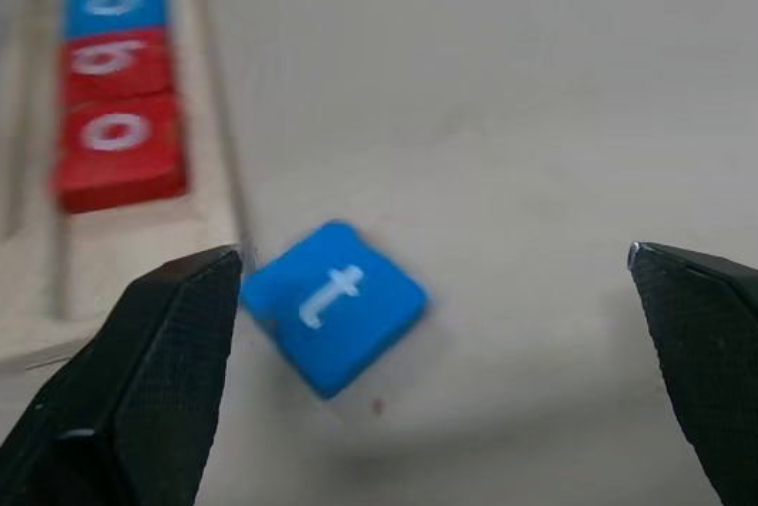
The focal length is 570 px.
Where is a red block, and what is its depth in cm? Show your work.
Position in the image: (123, 154)
Edge pixels: (57, 161), (181, 146)
Span in the image = sqrt((181 - 57)^2 + (161 - 146)^2) = 125 px
True span: about 3.0 cm
Depth = focal length * true span / span in the image = 570 * 3.0 / 125 = 13.7 cm
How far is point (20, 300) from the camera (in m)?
0.12
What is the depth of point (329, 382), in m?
0.11
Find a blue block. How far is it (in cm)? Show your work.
Position in the image: (331, 301)
Edge pixels: (290, 250), (381, 354)
Span in the image = sqrt((381 - 290)^2 + (354 - 250)^2) = 138 px
True span: about 3.1 cm
Depth = focal length * true span / span in the image = 570 * 3.1 / 138 = 12.8 cm
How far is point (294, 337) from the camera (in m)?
0.11
